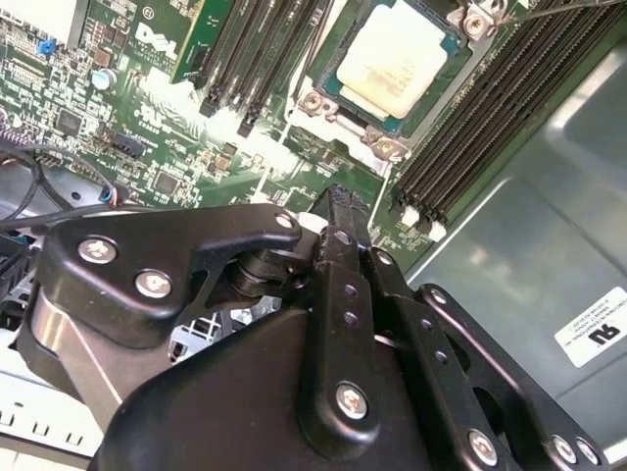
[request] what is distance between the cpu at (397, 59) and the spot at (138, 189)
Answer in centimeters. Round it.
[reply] 16
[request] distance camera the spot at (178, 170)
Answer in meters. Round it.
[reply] 0.22
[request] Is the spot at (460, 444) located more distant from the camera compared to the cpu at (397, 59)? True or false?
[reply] false
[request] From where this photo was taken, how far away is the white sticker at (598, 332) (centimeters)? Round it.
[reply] 14
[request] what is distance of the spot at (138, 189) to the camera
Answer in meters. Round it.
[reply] 0.23
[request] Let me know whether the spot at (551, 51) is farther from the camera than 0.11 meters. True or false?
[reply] true
